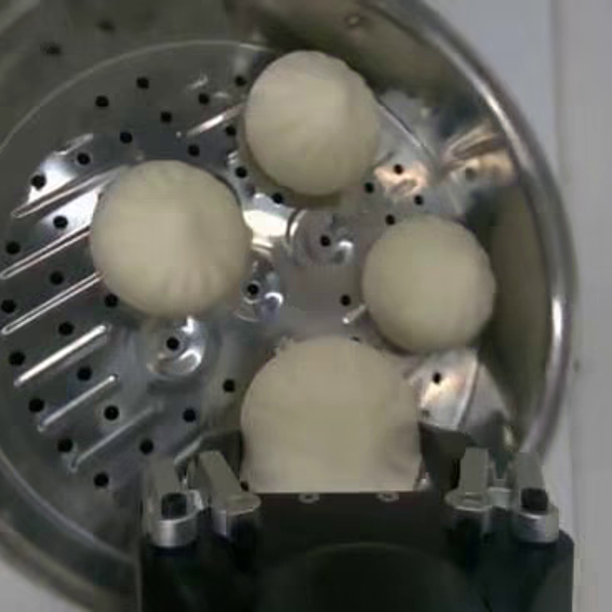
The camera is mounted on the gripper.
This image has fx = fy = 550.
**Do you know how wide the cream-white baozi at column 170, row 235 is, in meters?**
roughly 0.072 meters

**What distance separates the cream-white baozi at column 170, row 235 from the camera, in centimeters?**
roughly 23.8 centimeters

